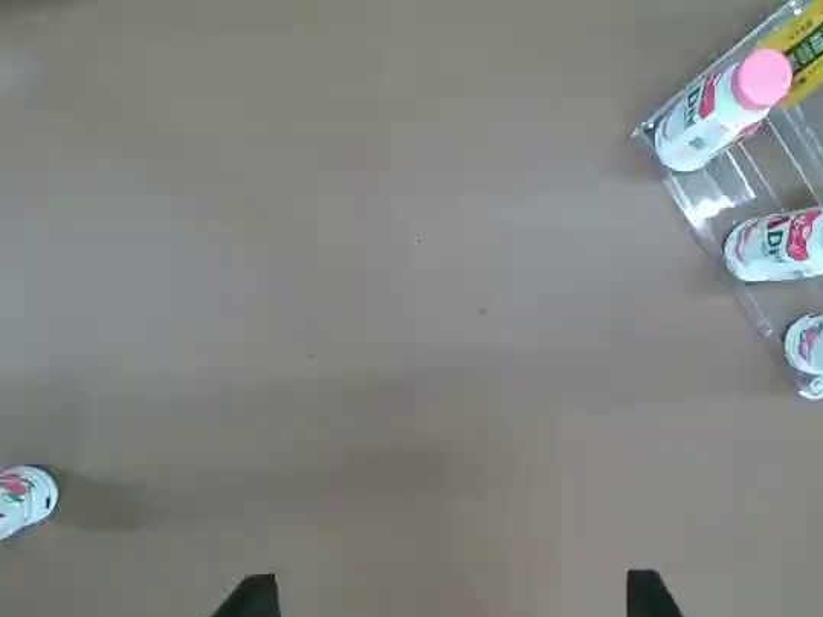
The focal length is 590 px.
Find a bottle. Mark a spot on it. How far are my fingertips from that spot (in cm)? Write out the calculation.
Where the fingertips would meet: pixel (458, 576), depth ≈ 15.6 cm
Bottle: pixel (17, 503), depth ≈ 61.6 cm
Ahead = object depth − fingertip depth = 61.6 − 15.6 = 46.0 cm
Right of the fingertips ≈ -48.8 cm
Down from the fingertips ≈ 8.6 cm
Distance = √(ahead² + right² + down²) = √(46.0² + (-48.8)² + 8.6²) = 67.6 cm
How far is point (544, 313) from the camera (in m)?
0.647
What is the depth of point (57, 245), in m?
0.638
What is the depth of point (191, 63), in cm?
61.2
